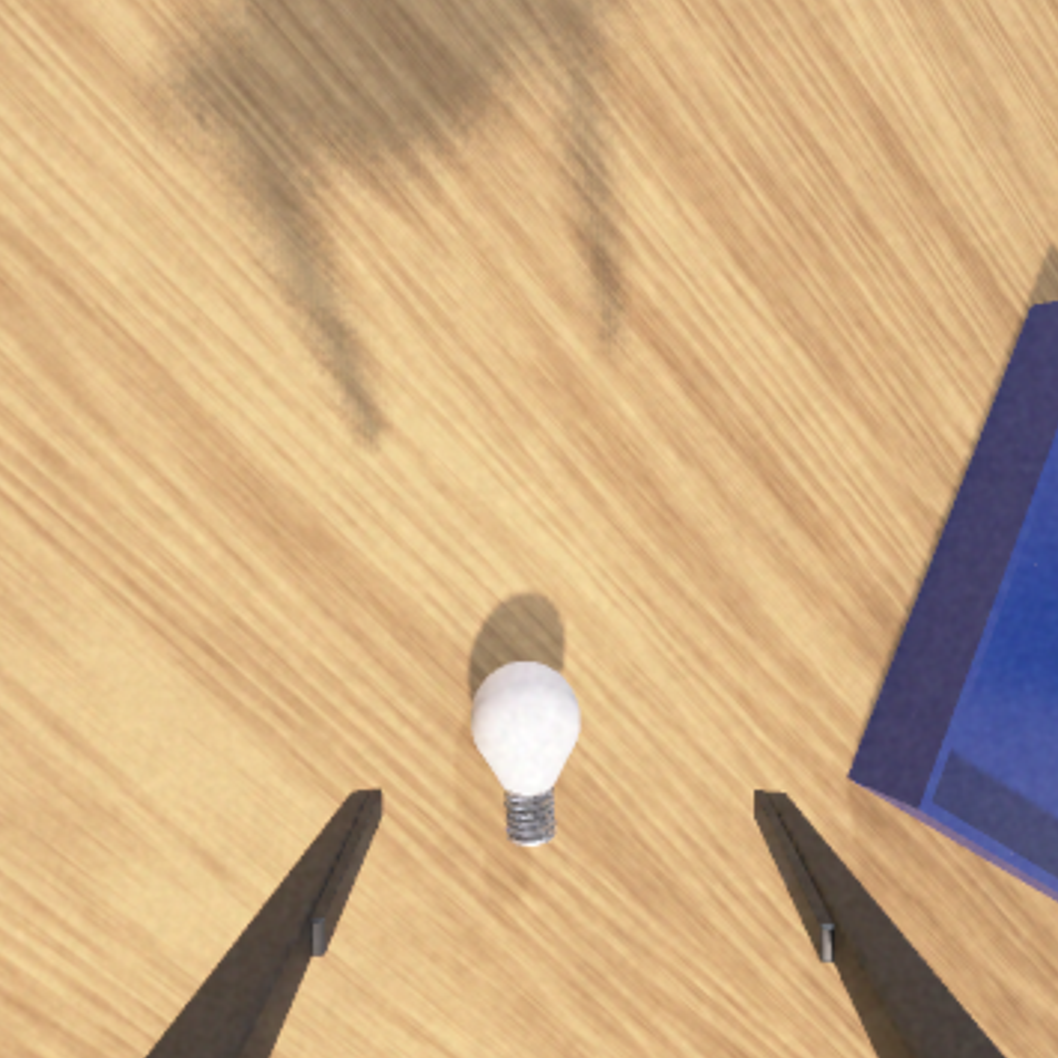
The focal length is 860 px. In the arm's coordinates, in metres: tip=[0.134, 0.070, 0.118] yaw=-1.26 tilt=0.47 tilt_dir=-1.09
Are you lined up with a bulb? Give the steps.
Bulb: at (526, 743)
Where the gripper would land: (411, 679)
Offset right in the image ≈ 0.018 m
Offset up in the image ≈ -0.011 m
Image right, in the arm's axes = (cos(yaw), sin(yaw)) = (cos(-1.26), sin(-1.26)) = (0.306, -0.952)
Image up, in the arm's axes = (-sin(yaw), cos(yaw)) = (0.952, 0.306)
Move = offset right × image right + offset up × image up = 0.018 × (0.306, -0.952) + (-0.011) × (0.952, 0.306) = (-0.005, -0.021) m
New position = tip + move = (0.134, 0.070) + (-0.005, -0.021) = (0.129, 0.049) m
Distance to move = √((-0.005)² + (-0.021)²) = 0.022 m
Lined up (within 0.02 m)? 0.022 ≥ 0.02, so no
